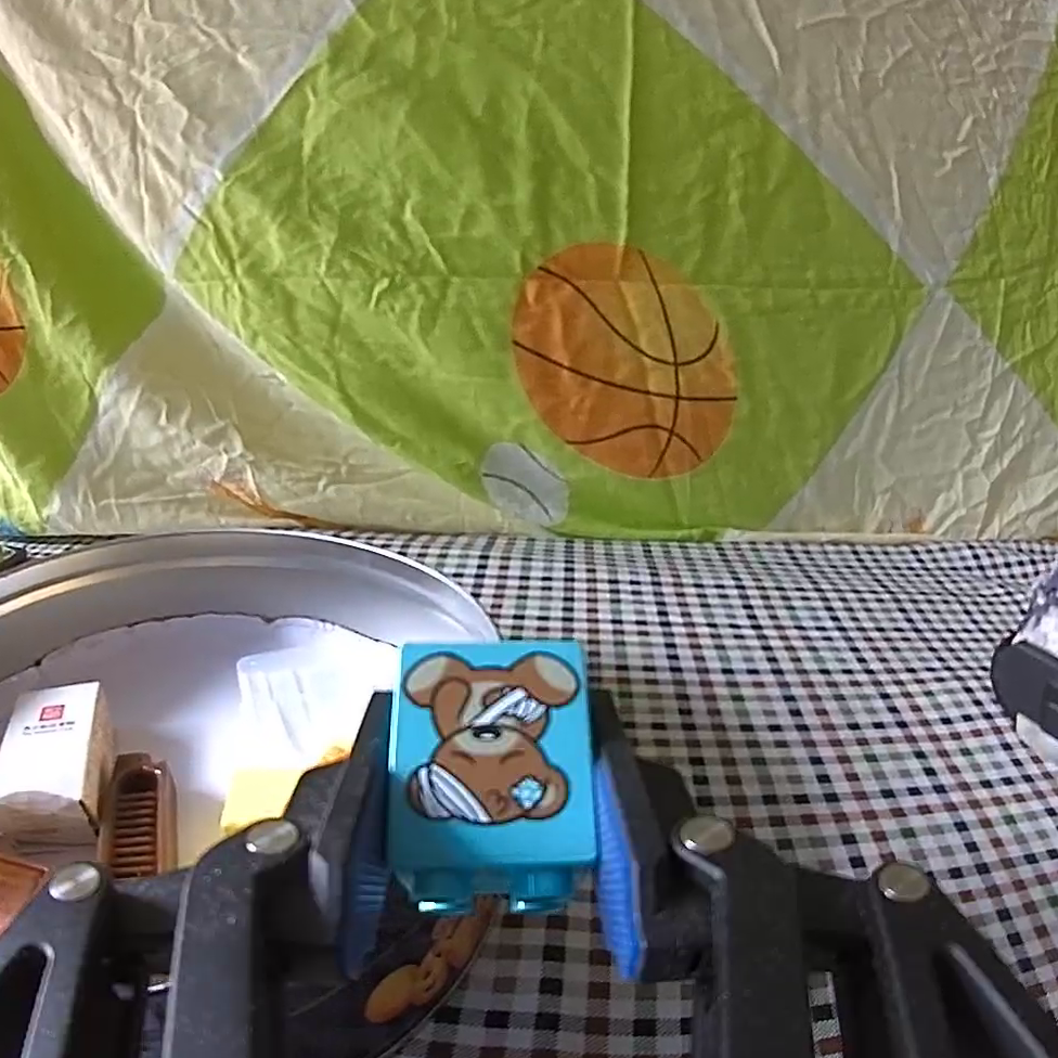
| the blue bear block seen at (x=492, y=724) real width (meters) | 0.03 |
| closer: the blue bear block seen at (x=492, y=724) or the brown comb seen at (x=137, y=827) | blue bear block |
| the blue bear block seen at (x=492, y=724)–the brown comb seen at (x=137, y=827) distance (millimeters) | 161 |
